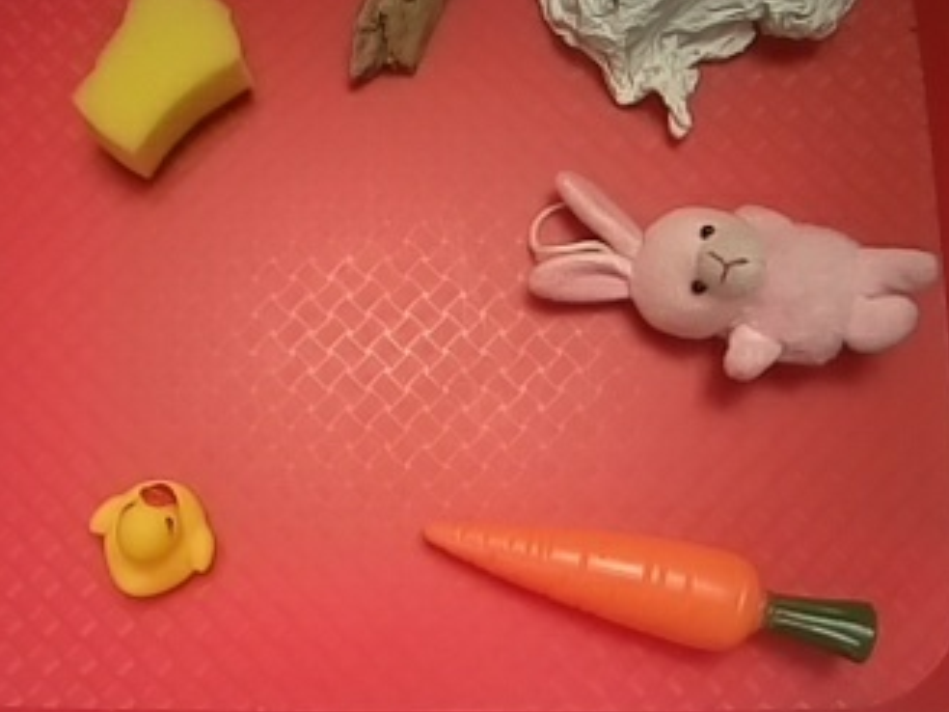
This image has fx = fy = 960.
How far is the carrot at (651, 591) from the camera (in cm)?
27.0
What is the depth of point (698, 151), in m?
0.301
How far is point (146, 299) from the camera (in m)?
0.305
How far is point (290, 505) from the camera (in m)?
0.299
